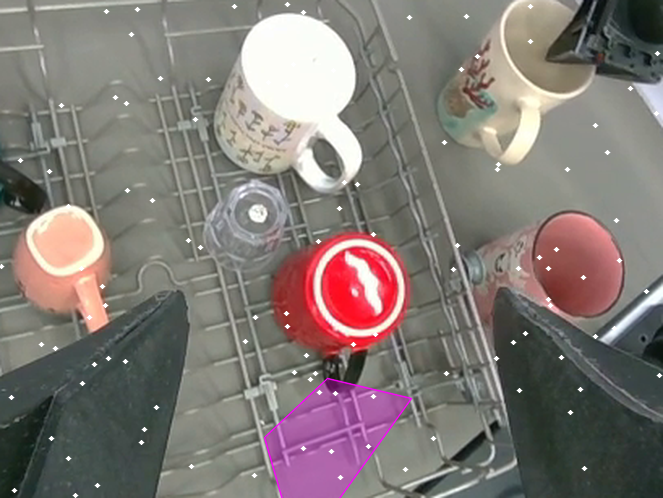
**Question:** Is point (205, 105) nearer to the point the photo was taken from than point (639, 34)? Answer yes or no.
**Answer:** No.

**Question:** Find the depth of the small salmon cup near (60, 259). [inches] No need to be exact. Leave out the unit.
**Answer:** 16

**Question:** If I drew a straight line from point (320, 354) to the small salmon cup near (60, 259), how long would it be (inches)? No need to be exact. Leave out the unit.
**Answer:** 9

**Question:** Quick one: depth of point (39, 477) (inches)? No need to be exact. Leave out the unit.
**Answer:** 3

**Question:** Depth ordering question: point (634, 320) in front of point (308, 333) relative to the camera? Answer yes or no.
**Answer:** No.

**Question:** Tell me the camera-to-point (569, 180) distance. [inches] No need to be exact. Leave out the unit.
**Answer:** 26

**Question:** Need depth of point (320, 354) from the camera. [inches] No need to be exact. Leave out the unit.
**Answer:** 21

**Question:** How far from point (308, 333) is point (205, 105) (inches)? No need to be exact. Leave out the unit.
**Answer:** 9

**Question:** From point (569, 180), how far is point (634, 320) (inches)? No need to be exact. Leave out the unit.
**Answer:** 6

